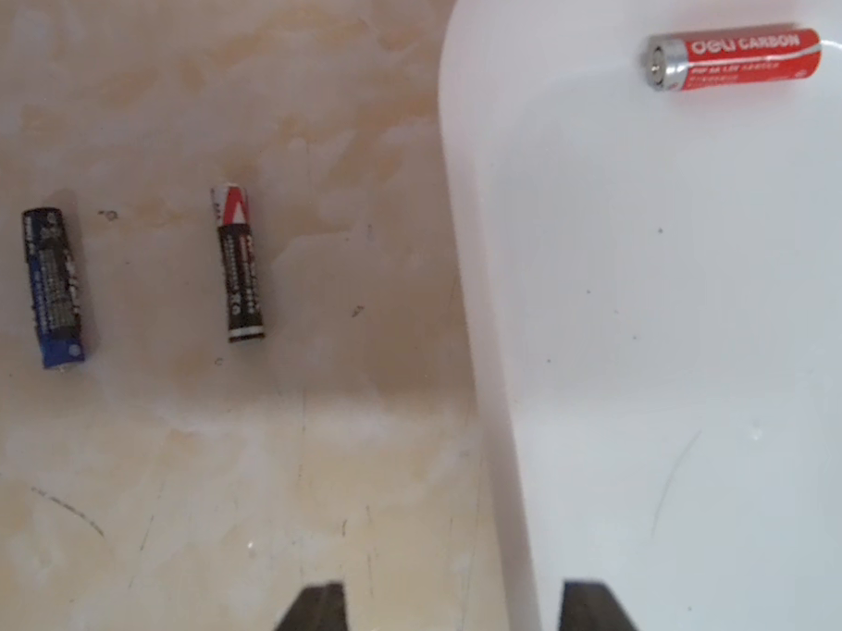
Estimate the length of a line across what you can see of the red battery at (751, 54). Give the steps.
Physical size ≈ 5.1 cm
Endpoints: (645, 65), (820, 48)
Size in the image = √((820 − 645)² + (65 − 48)²) = 176 px
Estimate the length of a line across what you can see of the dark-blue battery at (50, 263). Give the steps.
Physical size ≈ 4.3 cm
Endpoints: (43, 207), (64, 366)
Size in the image = √((64 − 43)² + (366 − 207)²) = 160 px
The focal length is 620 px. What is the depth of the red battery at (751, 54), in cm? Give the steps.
Distance from the camera = focal length × physical size / size in the image = 620 × 5.1 / 176 = 18.0 cm
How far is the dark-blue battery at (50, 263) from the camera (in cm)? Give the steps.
Distance from the camera = focal length × physical size / size in the image = 620 × 4.3 / 160 = 16.7 cm
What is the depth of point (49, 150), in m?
0.188
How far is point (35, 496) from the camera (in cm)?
17.4
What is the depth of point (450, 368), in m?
0.183
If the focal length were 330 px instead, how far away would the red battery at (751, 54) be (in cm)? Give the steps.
Distance from the camera = focal length × physical size / size in the image = 330 × 5.1 / 176 = 9.6 cm
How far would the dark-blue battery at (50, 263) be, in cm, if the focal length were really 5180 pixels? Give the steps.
Distance from the camera = focal length × physical size / size in the image = 5180 × 4.3 / 160 = 139.2 cm
